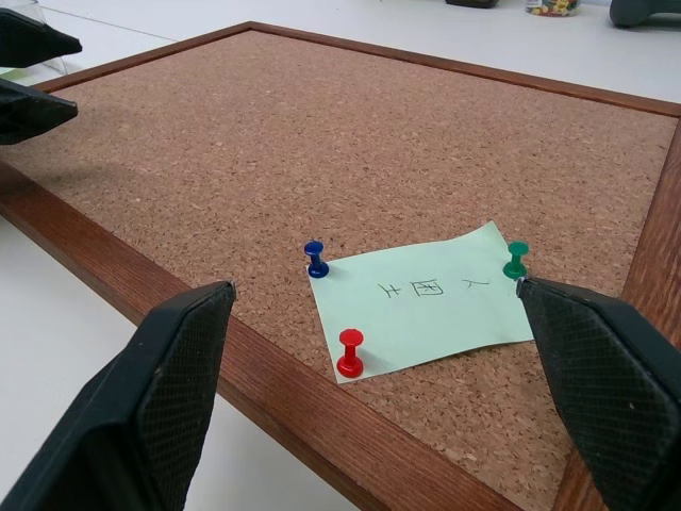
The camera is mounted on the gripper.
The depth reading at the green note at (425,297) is 14.0 cm.
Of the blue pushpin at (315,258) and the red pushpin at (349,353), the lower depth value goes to the red pushpin.
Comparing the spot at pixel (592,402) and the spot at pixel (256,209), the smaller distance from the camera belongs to the spot at pixel (592,402).
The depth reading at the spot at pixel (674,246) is 15.6 cm.
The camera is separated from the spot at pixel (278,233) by 16.9 cm.
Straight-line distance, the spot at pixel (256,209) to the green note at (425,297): 8.3 cm.
